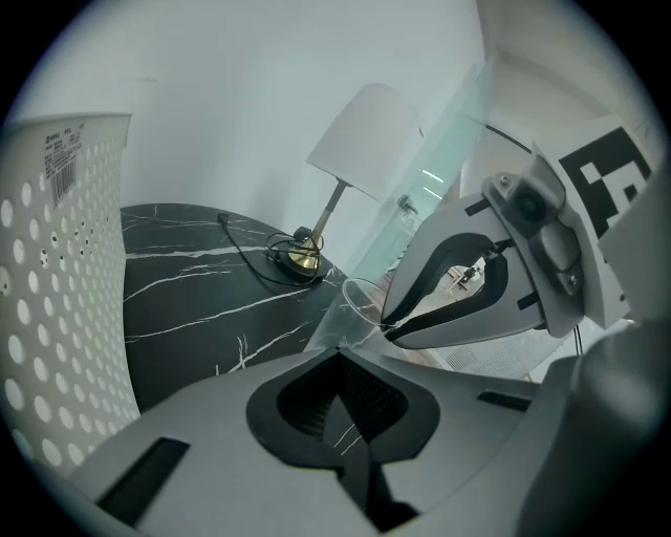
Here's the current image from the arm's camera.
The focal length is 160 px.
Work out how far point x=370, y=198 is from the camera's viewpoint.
Its depth is about 75 cm.

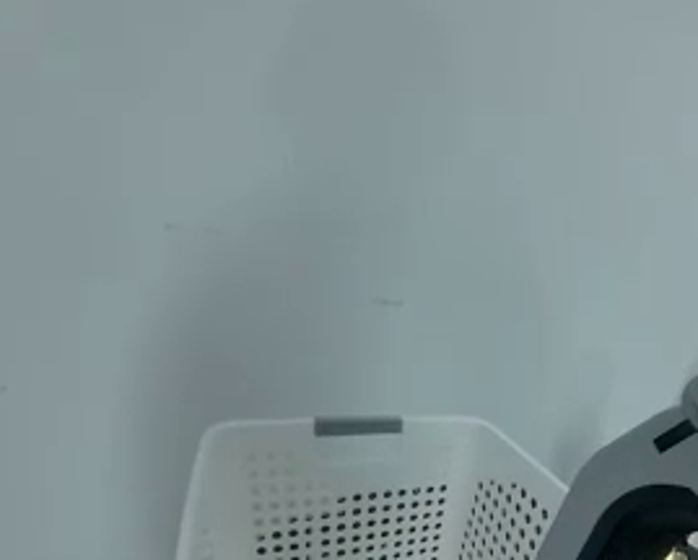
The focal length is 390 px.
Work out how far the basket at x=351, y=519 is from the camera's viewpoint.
Its depth is about 33 cm.

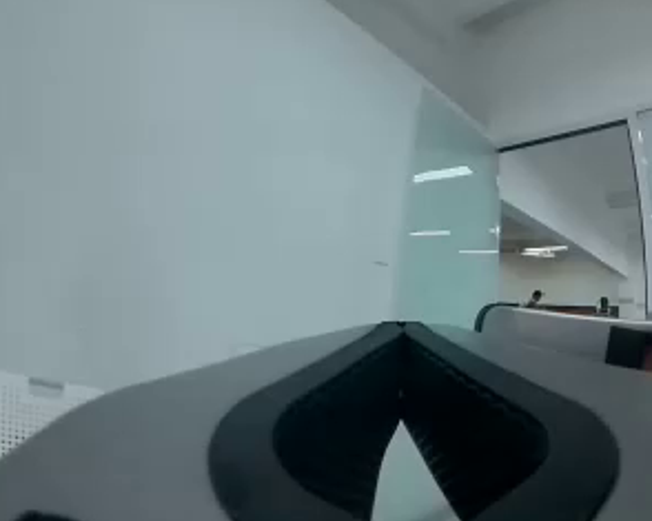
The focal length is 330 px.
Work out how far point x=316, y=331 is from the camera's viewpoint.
Its depth is about 133 cm.

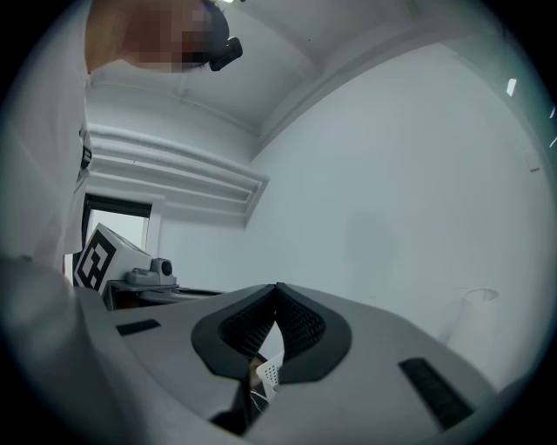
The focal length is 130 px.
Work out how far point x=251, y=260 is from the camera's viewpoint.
Its depth is about 138 cm.

